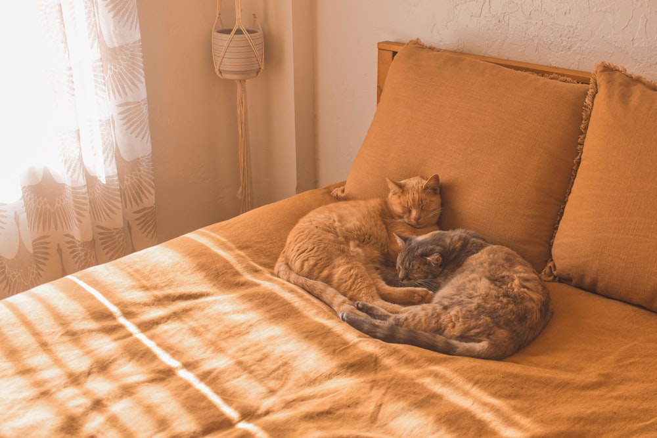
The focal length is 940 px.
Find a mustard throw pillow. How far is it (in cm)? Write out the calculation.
Location: (476, 144)
Endpoints: (380, 102), (569, 185)
Apparent span = √((569 − 380)² + (185 − 102)²) = 206 px
Real span ≈ 57.6 cm
Distance from the camera = focal length × real span / apparent span = 940 × 57.6 / 206 = 262.8 cm
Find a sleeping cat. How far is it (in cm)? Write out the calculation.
Location: (462, 298)
Endpoints: (340, 316), (549, 298)
Apparent span = √((549 − 340)² + (316 − 298)²) = 210 px
Real span ≈ 52.2 cm
Distance from the camera = focal length × real span / apparent span = 940 × 52.2 / 210 = 233.7 cm
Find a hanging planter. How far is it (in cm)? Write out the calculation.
Location: (238, 52)
Endpoints: (213, 33), (260, 69)
Apparent span = √((260 − 213)² + (69 − 33)²) = 59 px
Real span ≈ 21.2 cm
Distance from the camera = focal length × real span / apparent span = 940 × 21.2 / 59 = 337.8 cm
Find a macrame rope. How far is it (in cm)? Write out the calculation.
Location: (243, 146)
Endpoints: (240, 79), (246, 210)
Apparent span = √((246 − 240)² + (210 − 79)²) = 131 px
Real span ≈ 50.1 cm
Distance from the camera = focal length × real span / apparent span = 940 × 50.1 / 131 = 359.5 cm
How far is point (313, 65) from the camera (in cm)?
350.5
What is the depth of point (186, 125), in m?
3.507
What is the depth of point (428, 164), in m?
2.689
